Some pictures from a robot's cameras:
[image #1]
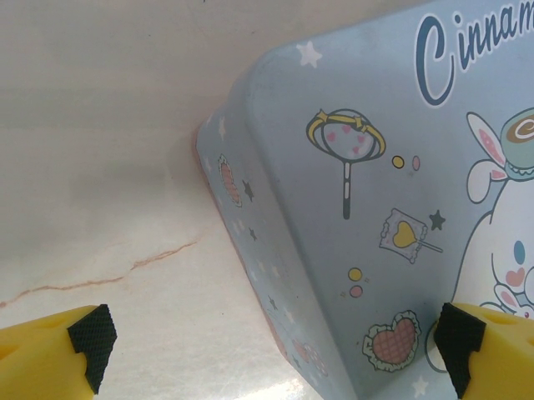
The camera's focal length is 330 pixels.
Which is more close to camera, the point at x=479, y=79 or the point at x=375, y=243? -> the point at x=375, y=243
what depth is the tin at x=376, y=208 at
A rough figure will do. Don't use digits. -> nine centimetres
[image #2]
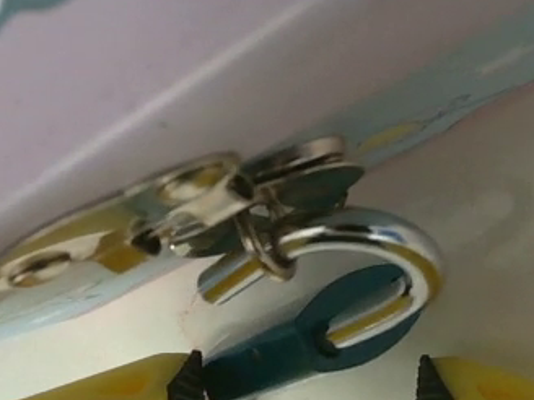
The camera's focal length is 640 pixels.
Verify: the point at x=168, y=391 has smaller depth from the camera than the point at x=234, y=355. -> yes
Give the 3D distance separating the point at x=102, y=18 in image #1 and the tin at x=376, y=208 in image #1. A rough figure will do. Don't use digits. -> twelve centimetres
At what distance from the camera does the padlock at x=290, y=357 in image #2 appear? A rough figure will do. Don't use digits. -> ten centimetres
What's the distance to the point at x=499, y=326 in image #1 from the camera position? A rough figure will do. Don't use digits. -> seven centimetres
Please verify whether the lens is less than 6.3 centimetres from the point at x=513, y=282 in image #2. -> no
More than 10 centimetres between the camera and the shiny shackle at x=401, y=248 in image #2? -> no
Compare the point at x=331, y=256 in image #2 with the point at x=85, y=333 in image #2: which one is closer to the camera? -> the point at x=331, y=256 in image #2
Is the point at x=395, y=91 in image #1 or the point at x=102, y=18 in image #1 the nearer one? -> the point at x=395, y=91 in image #1
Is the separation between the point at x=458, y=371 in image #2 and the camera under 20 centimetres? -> yes
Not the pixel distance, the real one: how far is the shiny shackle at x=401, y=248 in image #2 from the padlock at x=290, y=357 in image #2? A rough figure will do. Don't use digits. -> three centimetres
